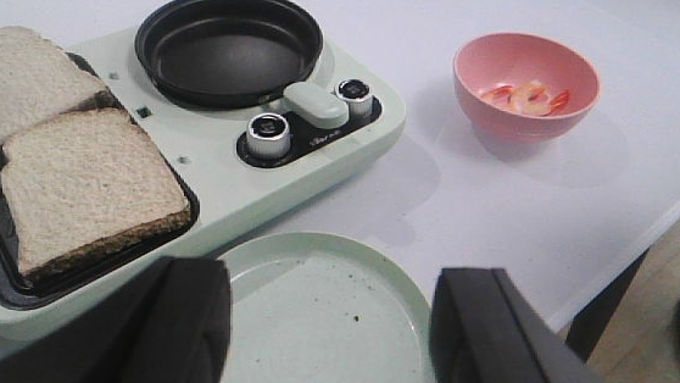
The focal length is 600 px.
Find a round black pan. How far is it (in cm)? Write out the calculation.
Pixel: (229, 46)
Opposite edges: (134, 50), (322, 50)
Size in the image = 322 - 134 = 188 px
Actual size: about 16.3 cm
Distance from the camera = focal length * actual size / size in the image = 600 * 16.3 / 188 = 52.0 cm
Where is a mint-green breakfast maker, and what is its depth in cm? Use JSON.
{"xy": [349, 138], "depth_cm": 48.3}
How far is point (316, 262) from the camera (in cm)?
46.1
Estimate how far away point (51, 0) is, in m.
0.709
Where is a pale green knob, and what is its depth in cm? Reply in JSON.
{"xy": [315, 101], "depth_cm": 45.3}
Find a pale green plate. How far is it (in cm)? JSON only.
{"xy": [325, 353], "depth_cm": 40.9}
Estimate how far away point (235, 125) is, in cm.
48.8
